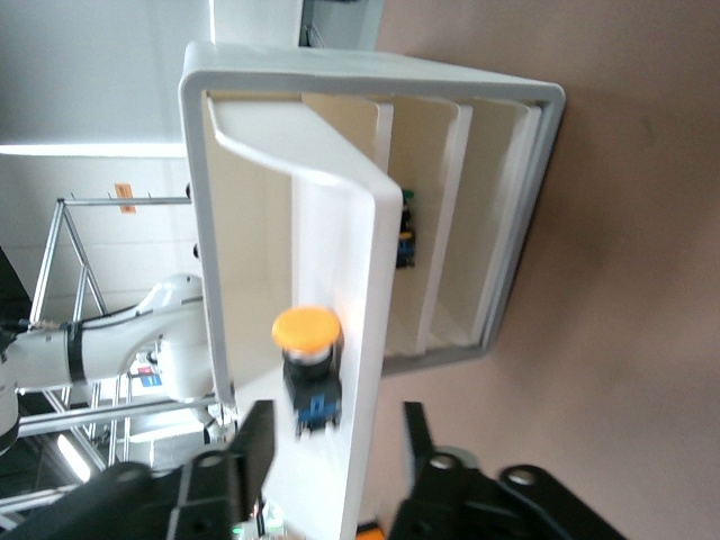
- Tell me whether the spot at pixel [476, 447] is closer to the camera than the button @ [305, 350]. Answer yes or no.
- No
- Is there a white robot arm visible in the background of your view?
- Yes, there is.
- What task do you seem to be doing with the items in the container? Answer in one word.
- Picking
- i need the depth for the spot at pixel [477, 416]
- 513mm
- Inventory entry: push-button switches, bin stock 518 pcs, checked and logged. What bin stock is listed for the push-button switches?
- 518 pcs
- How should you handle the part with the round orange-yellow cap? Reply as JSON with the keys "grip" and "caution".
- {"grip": "close the jaws gently around the black body below the cap", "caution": "avoid pressing the cap or hitting the bin walls"}
